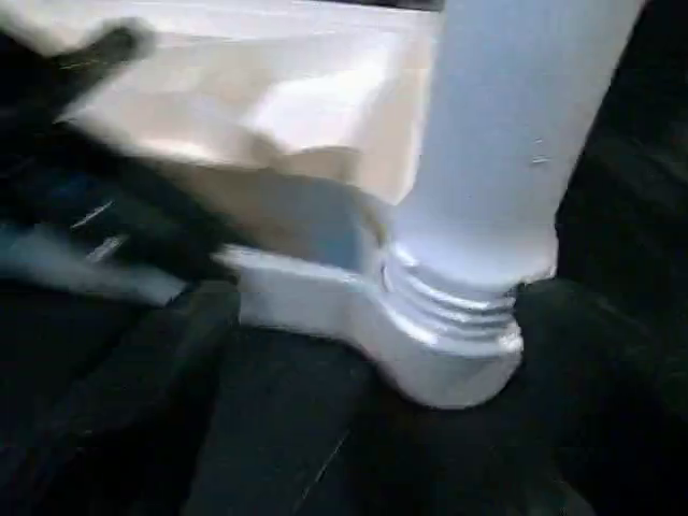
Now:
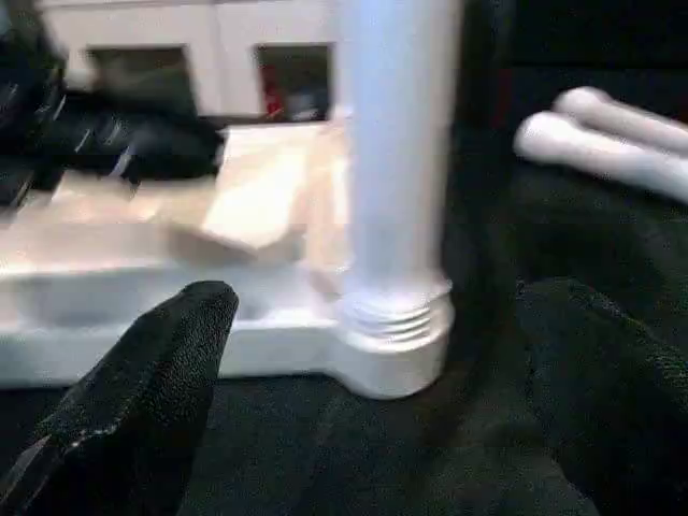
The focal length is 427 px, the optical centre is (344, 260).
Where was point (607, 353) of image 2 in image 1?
on the gripper
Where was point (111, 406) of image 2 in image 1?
on the gripper
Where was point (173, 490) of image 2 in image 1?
on the gripper
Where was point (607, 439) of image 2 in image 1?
on the gripper
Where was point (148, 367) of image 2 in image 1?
on the gripper
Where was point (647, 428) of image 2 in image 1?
on the gripper
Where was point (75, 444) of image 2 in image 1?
on the gripper
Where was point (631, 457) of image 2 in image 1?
on the gripper
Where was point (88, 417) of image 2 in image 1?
on the gripper
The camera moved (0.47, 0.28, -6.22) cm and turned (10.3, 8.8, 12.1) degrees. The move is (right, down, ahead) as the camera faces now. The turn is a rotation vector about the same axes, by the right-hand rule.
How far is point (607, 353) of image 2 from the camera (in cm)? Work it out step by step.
In image 1: it moves with the camera, so can't triangulate
Estimated depth ≈ 6.7 cm
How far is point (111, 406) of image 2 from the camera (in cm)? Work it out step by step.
In image 1: it moves with the camera, so can't triangulate
Estimated depth ≈ 6.2 cm
